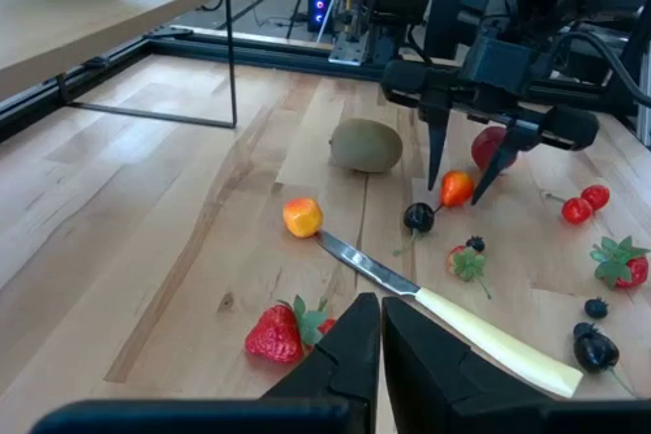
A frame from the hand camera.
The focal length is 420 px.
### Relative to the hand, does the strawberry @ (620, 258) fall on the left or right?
right

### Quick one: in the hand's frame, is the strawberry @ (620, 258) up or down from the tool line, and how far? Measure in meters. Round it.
down: 0.07 meters

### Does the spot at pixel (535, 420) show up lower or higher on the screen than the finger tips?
lower

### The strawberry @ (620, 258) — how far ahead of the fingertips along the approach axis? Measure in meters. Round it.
0.20 meters

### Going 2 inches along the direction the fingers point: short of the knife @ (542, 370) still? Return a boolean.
true

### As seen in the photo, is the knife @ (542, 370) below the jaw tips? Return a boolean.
true

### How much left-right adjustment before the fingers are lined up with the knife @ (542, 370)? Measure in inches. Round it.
right: 4 inches

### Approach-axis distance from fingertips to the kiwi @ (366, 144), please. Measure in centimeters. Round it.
32 centimeters

